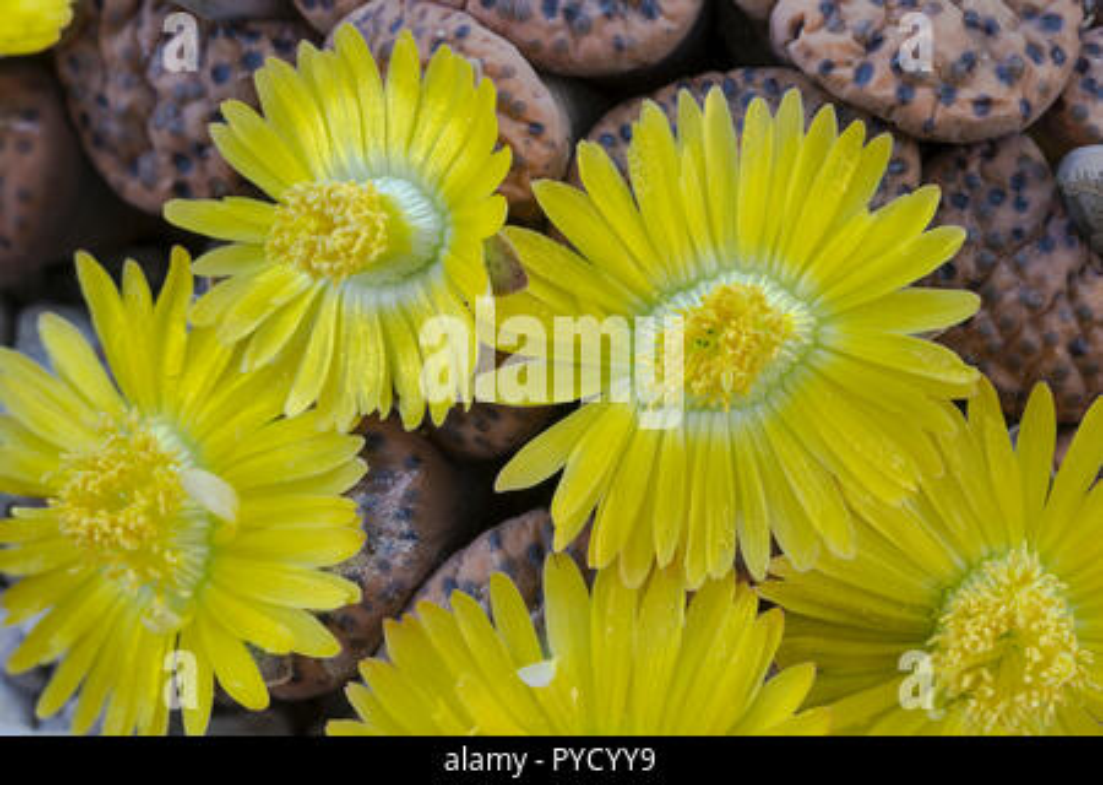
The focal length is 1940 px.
the yellow flower on left located at (x=356, y=226) measured width - 3cm.
grip width for the yellow flower located at (x=743, y=342) - 4cm.
the yellow flower located at (x=743, y=342) range from camera - 13cm.
depth reading for the yellow flower on left located at (x=356, y=226) - 14cm.
camera-to-yellow daisy-like flower located at (x=584, y=663) distance - 13cm.
